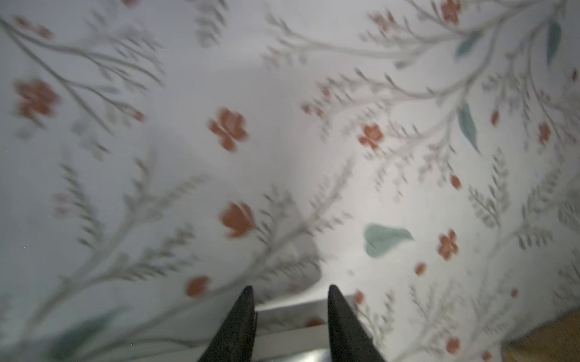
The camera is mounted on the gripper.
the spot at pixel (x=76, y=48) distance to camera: 78 mm.
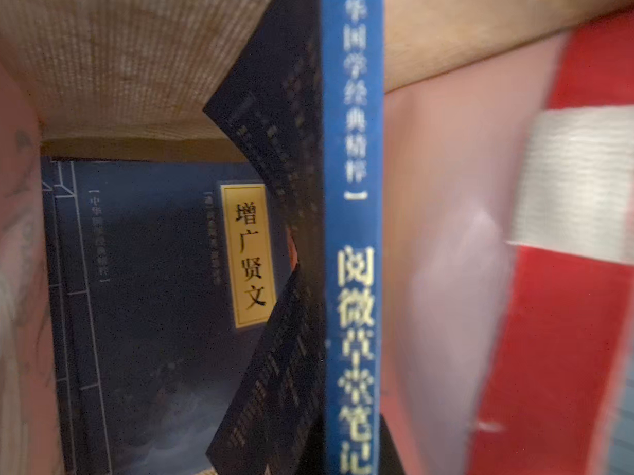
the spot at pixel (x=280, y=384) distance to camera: 125 mm.
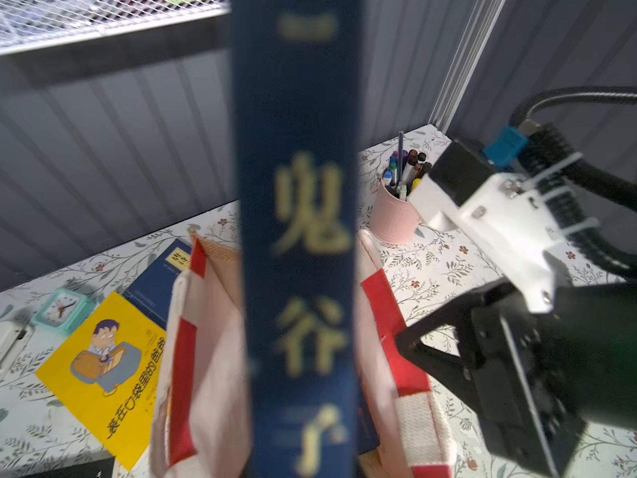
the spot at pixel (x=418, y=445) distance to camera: 185 mm.
